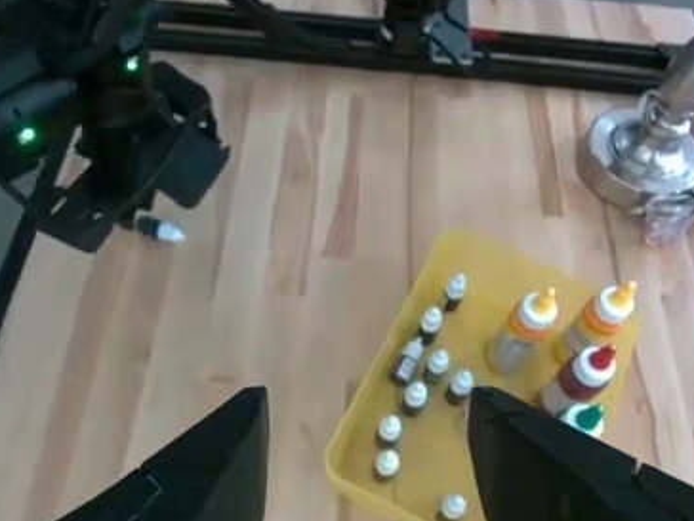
If this photo were cropped to just its right half, would most of the white cap at [454, 502] survive the crop?
Answer: yes
Does the white cap at [454, 502] appear somewhere other than left of the photo's centre?
Answer: yes
